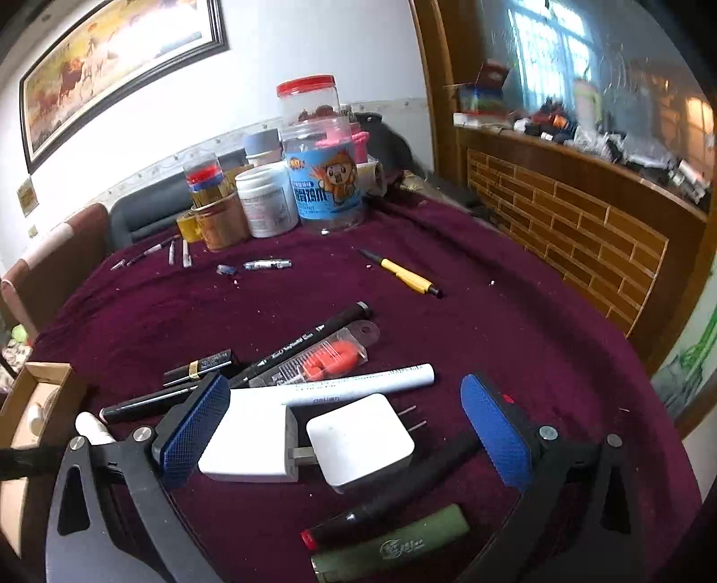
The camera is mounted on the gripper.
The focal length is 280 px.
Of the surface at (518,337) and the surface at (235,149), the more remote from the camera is the surface at (235,149).
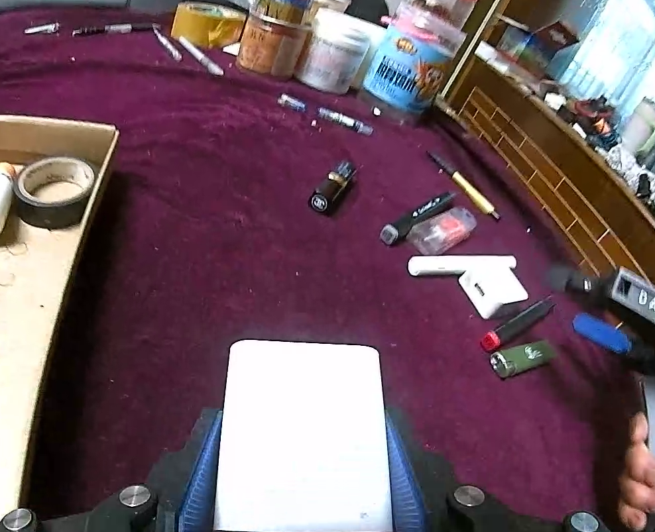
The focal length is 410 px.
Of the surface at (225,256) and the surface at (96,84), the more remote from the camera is the surface at (96,84).
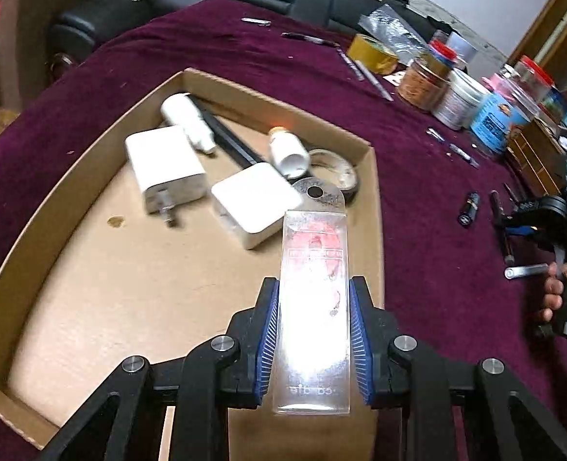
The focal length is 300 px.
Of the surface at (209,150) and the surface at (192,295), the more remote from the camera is the surface at (209,150).
